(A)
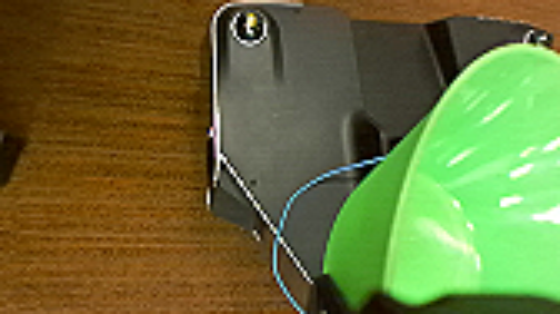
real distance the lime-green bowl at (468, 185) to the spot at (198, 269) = 616 millimeters.
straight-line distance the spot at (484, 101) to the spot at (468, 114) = 10 millimeters.
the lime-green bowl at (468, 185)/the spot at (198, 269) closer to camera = The lime-green bowl at (468, 185).
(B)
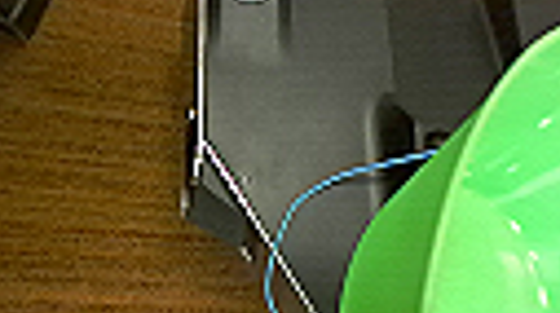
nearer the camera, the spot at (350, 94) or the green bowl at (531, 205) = The green bowl at (531, 205).
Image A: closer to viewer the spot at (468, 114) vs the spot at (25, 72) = The spot at (468, 114).
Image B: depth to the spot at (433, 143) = 432 millimeters.
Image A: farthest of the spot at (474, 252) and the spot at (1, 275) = The spot at (1, 275).
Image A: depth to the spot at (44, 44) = 667 millimeters.
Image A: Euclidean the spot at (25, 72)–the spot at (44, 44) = 72 millimeters.
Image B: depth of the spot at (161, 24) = 708 millimeters.
